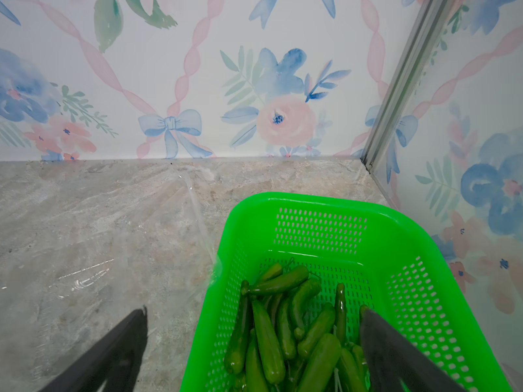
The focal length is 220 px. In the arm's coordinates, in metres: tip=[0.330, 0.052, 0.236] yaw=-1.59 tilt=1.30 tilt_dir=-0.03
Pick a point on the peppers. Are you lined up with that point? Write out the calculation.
Peppers: at (266, 335)
Going straight down, the gripper lands: below the image
Offset right in the image ≈ 0.009 m
Offset up in the image ≈ 0.043 m
Image right, in the arm's axes = (cos(yaw), sin(yaw)) = (cos(-1.59), sin(-1.59)) = (-0.019, -1.000)
Image up, in the arm's axes = (-sin(yaw), cos(yaw)) = (1.000, -0.019)
Move = offset right × image right + offset up × image up = 0.009 × (-0.019, -1.000) + 0.043 × (1.000, -0.019) = (0.043, -0.010) m
Goal = tip + move = (0.330, 0.052) + (0.043, -0.010) = (0.373, 0.042) m
Distance to move = √(0.043² + (-0.010)²) = 0.044 m
Lined up (within 0.02 m)? 0.044 ≥ 0.02, so no
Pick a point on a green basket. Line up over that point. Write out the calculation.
Green basket: at (297, 199)
Going straight down, the gripper lands: below the image
Offset right in the image ≈ 0.058 m
Offset up in the image ≈ 0.207 m
Image right, in the arm's axes = (cos(yaw), sin(yaw)) = (cos(-1.59), sin(-1.59)) = (-0.019, -1.000)
Image up, in the arm's axes = (-sin(yaw), cos(yaw)) = (1.000, -0.019)
Move = offset right × image right + offset up × image up = 0.058 × (-0.019, -1.000) + 0.207 × (1.000, -0.019) = (0.206, -0.062) m
Goal = tip + move = (0.330, 0.052) + (0.206, -0.062) = (0.536, -0.010) m
Distance to move = √(0.206² + (-0.062)²) = 0.215 m
Lined up already (within 0.02 m)? 0.215 ≥ 0.02, so no
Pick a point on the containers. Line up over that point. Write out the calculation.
Containers: at (320, 255)
Going straight down, the gripper lands: below the image
Offset right in the image ≈ 0.106 m
Offset up in the image ≈ 0.175 m
Image right, in the arm's axes = (cos(yaw), sin(yaw)) = (cos(-1.59), sin(-1.59)) = (-0.019, -1.000)
Image up, in the arm's axes = (-sin(yaw), cos(yaw)) = (1.000, -0.019)
Move = offset right × image right + offset up × image up = 0.106 × (-0.019, -1.000) + 0.175 × (1.000, -0.019) = (0.173, -0.109) m
Goal = tip + move = (0.330, 0.052) + (0.173, -0.109) = (0.503, -0.057) m
Distance to move = √(0.173² + (-0.109)²) = 0.204 m
Lined up already (within 0.02 m)? 0.204 ≥ 0.02, so no
